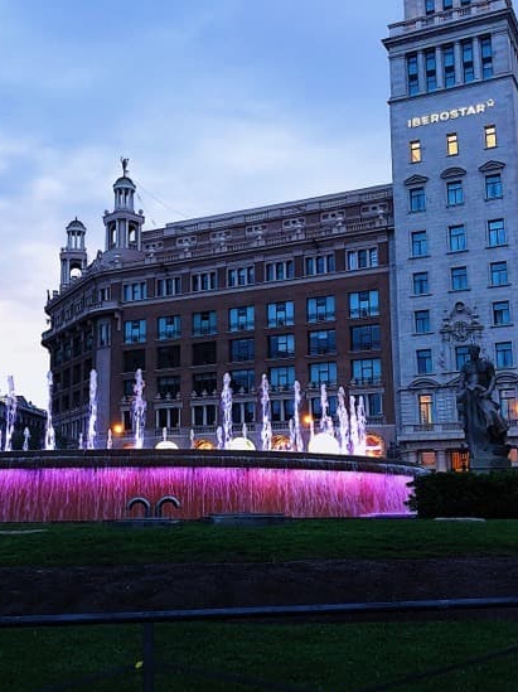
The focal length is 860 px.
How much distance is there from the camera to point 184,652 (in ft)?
26.8

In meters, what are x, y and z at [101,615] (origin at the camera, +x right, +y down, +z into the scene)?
(-0.93, 1.60, 5.00)

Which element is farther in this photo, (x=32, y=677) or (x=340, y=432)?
(x=340, y=432)

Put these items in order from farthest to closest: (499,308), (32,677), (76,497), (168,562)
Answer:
(499,308)
(76,497)
(168,562)
(32,677)

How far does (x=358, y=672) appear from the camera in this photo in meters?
7.50

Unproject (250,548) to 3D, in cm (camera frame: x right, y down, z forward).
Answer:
(-15, 332, 1398)

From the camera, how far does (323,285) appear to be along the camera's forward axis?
246 ft

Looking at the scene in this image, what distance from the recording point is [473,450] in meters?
27.0

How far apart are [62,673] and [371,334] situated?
65604mm

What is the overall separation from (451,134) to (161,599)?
65318 millimetres

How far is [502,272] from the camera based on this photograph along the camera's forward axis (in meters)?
66.7

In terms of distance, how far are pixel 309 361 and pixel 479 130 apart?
75.6 ft

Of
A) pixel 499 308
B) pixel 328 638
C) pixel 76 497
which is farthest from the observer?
pixel 499 308

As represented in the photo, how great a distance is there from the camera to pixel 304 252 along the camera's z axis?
76722 millimetres

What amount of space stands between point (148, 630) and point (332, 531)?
12.1 m

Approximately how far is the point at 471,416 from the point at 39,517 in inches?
527

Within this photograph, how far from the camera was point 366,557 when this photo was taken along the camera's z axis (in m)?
13.3

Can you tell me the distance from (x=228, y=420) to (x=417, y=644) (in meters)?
63.5

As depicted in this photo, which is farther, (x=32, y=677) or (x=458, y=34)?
(x=458, y=34)

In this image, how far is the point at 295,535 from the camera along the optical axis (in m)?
15.9

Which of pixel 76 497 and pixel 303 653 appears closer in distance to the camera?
pixel 303 653

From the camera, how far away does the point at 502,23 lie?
69.9 m

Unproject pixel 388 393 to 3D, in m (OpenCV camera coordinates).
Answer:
(10.43, 3.89, 69.80)
